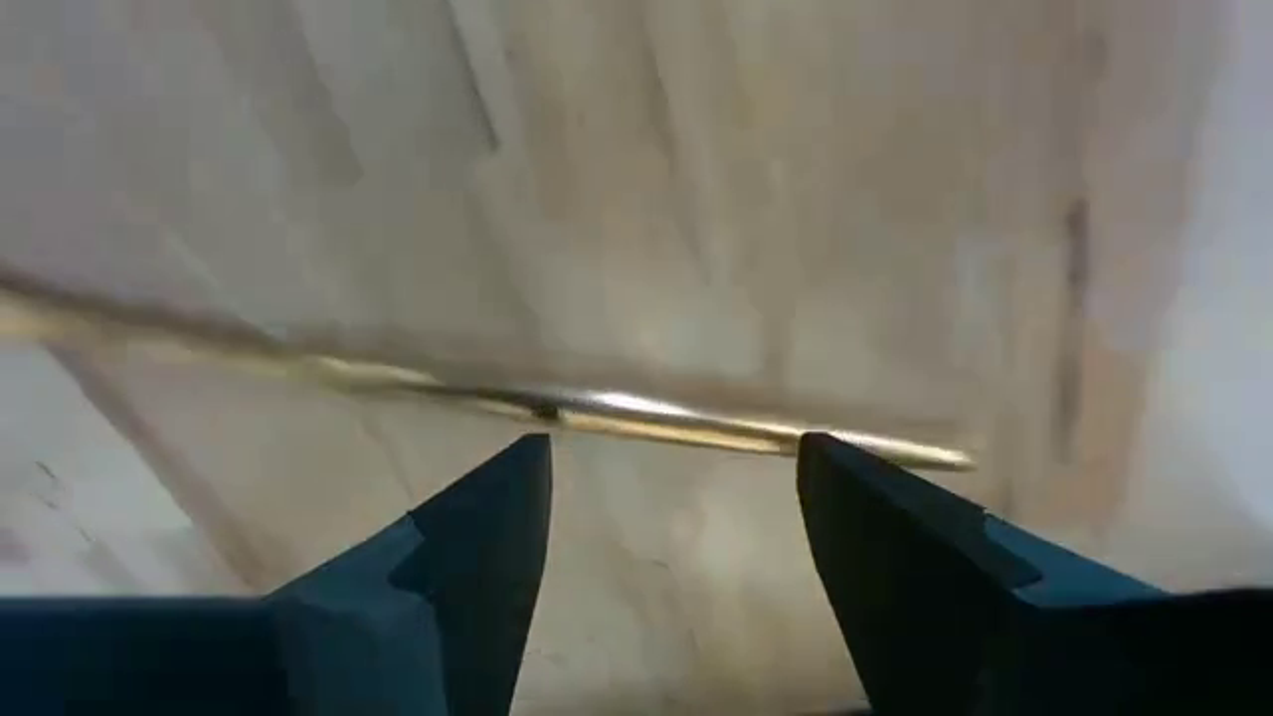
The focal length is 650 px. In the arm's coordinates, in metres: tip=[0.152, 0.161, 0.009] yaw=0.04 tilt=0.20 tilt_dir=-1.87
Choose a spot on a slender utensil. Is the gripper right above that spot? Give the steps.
Slender utensil: at (595, 406)
Spot straight below the gripper: (697, 428)
Error right in the image ≈ -0.019 m
Error up in the image ≈ 0.005 m
Image right, in the arm's axes = (cos(yaw), sin(yaw)) = (cos(0.04), sin(0.04)) = (0.999, 0.040)
Image up, in the arm's axes = (-sin(yaw), cos(yaw)) = (-0.040, 0.999)
Move = error right × image right + error up × image up = -0.019 × (0.999, 0.040) + 0.005 × (-0.040, 0.999) = (-0.019, 0.004) m
Target = tip + move = (0.152, 0.161) + (-0.019, 0.004) = (0.133, 0.165) m
Distance to move = √((-0.019)² + 0.004²) = 0.019 m
Lined up (within 0.02 m)? 0.019 < 0.02, so yes
